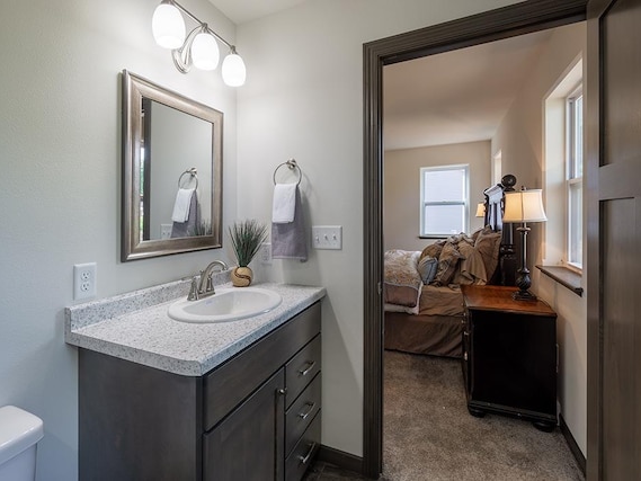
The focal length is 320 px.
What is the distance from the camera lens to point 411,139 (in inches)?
200

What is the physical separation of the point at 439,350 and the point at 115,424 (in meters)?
2.62

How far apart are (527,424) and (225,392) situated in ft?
6.61

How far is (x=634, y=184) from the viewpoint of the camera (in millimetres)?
830

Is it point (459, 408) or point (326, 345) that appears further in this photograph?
point (459, 408)

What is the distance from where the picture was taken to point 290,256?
1649 millimetres

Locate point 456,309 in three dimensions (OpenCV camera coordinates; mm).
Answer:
(1184, 601, 2884)

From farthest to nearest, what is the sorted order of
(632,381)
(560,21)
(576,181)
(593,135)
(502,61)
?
1. (502,61)
2. (576,181)
3. (560,21)
4. (593,135)
5. (632,381)

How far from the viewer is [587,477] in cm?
113

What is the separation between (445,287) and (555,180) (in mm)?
1255

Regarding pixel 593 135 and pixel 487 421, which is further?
pixel 487 421

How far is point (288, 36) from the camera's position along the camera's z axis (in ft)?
5.65

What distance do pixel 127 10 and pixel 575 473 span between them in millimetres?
2916

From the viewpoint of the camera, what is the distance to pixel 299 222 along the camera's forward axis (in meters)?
1.65

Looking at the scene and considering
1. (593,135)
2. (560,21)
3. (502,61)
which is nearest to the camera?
(593,135)

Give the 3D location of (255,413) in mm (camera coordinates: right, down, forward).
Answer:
(-220, 579, 1068)

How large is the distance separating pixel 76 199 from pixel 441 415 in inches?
90.4

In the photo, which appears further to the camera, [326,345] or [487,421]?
[487,421]

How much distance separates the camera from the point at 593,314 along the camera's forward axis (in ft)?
3.51

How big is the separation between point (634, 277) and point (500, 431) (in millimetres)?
1554

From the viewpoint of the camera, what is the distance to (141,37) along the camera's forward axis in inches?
51.0

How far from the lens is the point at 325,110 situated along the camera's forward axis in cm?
164

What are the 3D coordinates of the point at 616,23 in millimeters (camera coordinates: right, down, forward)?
(809, -596, 925)
